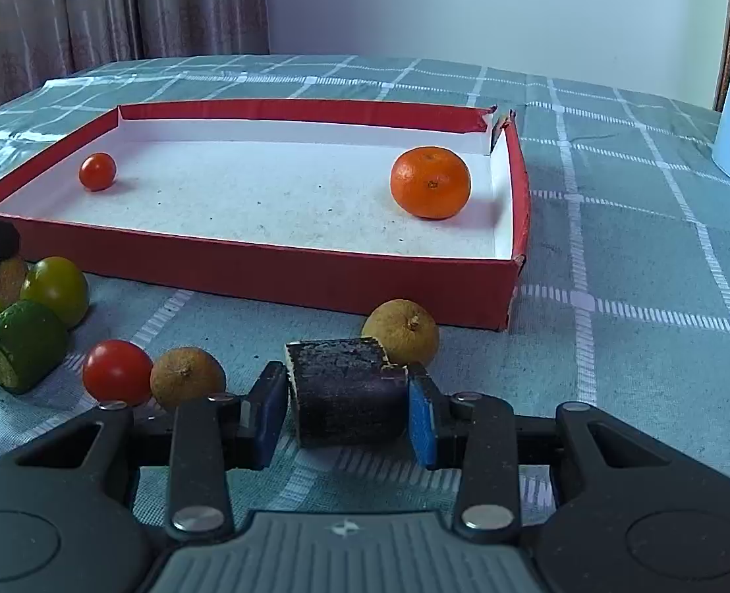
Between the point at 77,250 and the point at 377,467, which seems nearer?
the point at 377,467

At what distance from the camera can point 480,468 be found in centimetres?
7.2

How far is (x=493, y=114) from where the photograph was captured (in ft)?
1.079

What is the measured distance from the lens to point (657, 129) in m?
0.430

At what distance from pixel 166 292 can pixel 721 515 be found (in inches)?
9.04

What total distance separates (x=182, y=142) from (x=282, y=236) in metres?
0.181

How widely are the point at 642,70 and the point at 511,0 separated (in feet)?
1.104

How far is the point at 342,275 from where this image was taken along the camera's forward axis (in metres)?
0.198

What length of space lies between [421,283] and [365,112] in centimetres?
20.0

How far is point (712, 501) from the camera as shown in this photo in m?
0.054

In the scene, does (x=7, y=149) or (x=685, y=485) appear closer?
(x=685, y=485)

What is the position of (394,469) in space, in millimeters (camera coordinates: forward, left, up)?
(147, -10, -54)

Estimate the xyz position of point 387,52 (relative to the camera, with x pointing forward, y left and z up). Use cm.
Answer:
(117.7, -6.2, 63.5)

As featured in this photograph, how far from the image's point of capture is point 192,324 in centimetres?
20.9

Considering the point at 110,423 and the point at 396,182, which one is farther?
the point at 396,182

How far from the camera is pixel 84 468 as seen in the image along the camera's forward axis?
0.064m

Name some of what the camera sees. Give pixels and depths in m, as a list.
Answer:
- shallow red cardboard box (244, 272): 0.208 m
- small red cherry tomato (97, 171): 0.301 m
- wrinkly teal checked cloth (646, 318): 0.207 m
- dimpled orange mandarin (430, 183): 0.257 m
- stubby dark purple eggplant chunk (346, 391): 0.128 m

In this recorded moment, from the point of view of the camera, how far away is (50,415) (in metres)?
0.157
